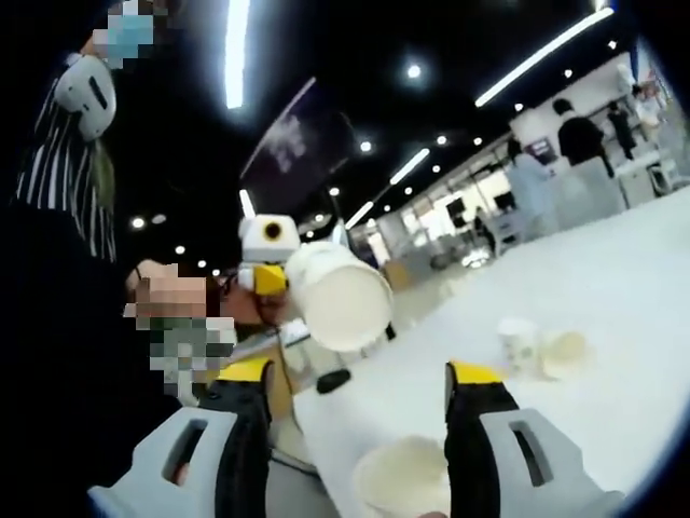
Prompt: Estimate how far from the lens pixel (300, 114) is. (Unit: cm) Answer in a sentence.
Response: Along the camera's viewing axis, pixel (300, 114) is 61.9 cm out.

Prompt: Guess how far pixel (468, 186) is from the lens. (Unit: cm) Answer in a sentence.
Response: Seen from the camera, pixel (468, 186) lies at a depth of 470.8 cm.

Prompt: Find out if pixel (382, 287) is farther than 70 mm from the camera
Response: yes

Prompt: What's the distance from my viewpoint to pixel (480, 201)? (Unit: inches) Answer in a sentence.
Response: In camera coordinates, pixel (480, 201) has a depth of 181.6 in.

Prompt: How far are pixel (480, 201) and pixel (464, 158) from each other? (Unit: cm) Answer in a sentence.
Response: The distance from pixel (480, 201) to pixel (464, 158) is 112.4 cm.

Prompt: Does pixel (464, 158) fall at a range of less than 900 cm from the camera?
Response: yes

